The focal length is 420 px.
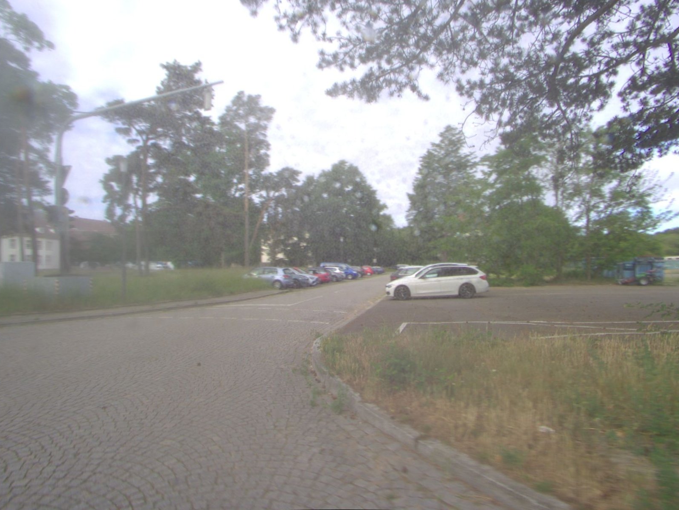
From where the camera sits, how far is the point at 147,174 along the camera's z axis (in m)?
29.4

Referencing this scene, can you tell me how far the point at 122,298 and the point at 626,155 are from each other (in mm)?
16983

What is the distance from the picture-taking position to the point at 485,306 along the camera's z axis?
1454 cm

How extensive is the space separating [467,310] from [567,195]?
2193 cm

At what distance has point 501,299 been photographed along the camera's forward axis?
56.3 feet

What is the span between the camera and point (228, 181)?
2952 inches

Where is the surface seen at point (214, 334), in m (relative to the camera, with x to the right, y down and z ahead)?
(-2.72, 1.67, 9.05)

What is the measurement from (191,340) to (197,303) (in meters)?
8.82

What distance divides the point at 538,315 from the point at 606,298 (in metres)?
6.20

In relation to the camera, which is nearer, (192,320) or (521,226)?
(192,320)

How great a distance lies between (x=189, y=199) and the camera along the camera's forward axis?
94.0 ft

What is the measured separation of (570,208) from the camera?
2928 centimetres

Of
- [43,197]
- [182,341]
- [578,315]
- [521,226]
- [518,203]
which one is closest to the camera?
[182,341]

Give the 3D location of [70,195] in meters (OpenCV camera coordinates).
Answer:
(-9.67, -2.04, 15.01)

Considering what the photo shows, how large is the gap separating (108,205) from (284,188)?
3074cm

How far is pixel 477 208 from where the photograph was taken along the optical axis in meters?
26.1

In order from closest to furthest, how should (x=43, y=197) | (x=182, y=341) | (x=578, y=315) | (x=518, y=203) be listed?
1. (x=182, y=341)
2. (x=578, y=315)
3. (x=518, y=203)
4. (x=43, y=197)

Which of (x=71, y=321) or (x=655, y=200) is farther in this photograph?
(x=655, y=200)

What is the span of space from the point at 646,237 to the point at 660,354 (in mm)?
24203

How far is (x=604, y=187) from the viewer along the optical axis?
2471cm

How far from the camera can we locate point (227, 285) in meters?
21.9

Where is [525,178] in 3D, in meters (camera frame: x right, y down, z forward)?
(11.30, -4.45, 25.45)
